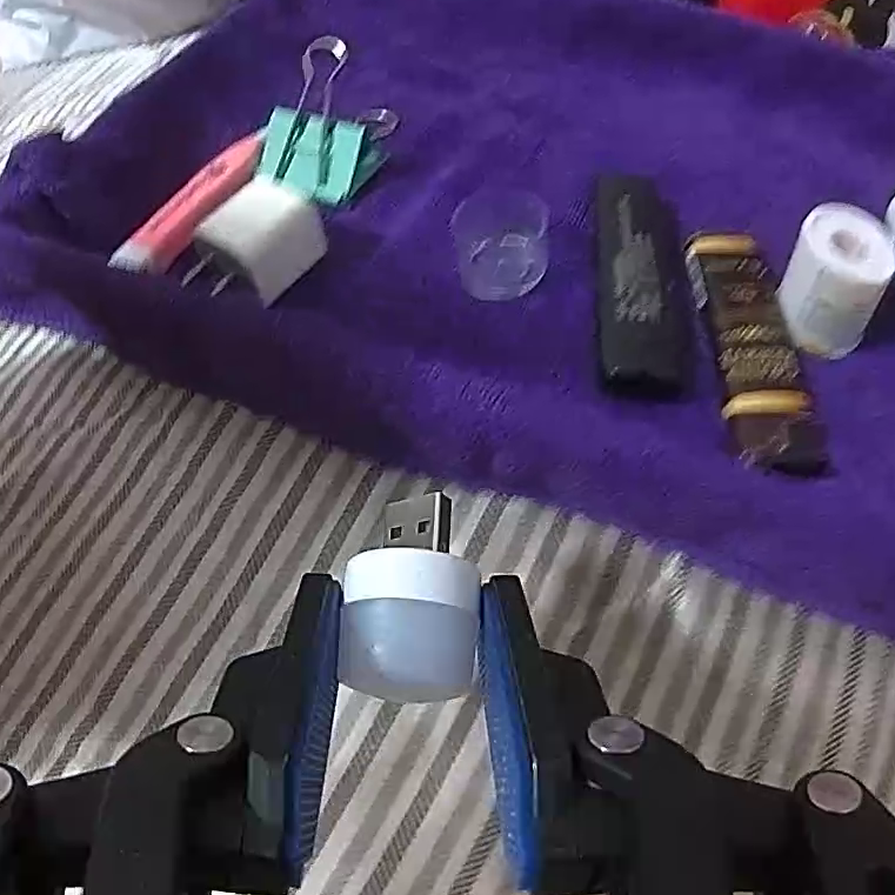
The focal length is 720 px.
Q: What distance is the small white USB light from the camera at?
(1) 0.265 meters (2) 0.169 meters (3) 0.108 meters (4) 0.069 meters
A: 3
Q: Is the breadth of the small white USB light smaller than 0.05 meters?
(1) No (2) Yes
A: 2
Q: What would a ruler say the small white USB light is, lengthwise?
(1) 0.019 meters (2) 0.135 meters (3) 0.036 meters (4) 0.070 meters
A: 3
